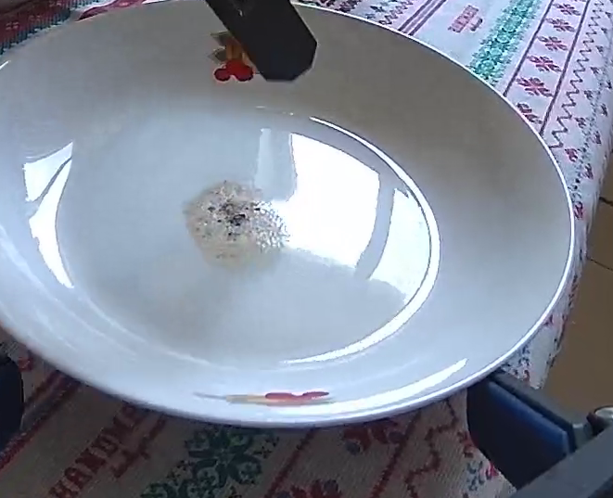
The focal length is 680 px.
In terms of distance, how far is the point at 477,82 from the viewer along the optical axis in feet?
0.660

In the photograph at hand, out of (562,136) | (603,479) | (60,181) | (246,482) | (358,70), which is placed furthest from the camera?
(562,136)

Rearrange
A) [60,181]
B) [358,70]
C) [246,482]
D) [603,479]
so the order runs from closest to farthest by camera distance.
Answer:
[603,479], [246,482], [60,181], [358,70]

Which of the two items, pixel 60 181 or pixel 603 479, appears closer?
pixel 603 479

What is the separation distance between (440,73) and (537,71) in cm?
13.1

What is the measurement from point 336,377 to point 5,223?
8.9cm

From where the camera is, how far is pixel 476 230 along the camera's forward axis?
18.1 centimetres

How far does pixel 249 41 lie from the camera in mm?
170

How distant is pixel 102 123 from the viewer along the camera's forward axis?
0.711 feet

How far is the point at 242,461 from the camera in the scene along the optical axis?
156 millimetres

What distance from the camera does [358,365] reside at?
15.9 centimetres

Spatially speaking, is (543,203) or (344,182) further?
(344,182)

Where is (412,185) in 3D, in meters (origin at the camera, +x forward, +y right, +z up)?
(0.202, 0.031, 0.019)

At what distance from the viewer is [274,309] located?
16.8 centimetres

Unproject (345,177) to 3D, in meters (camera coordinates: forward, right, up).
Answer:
(0.204, 0.012, 0.021)

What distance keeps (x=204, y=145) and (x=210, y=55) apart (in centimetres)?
4.6

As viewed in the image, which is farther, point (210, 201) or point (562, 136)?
point (562, 136)

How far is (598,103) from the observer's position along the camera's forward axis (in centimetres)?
31.0

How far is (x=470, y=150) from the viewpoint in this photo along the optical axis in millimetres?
197

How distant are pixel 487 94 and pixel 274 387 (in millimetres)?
109

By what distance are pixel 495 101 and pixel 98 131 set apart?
0.408ft

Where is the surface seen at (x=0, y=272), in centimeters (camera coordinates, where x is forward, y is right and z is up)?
(14.1, -6.7, -0.6)

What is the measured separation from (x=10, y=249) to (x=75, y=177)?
38mm
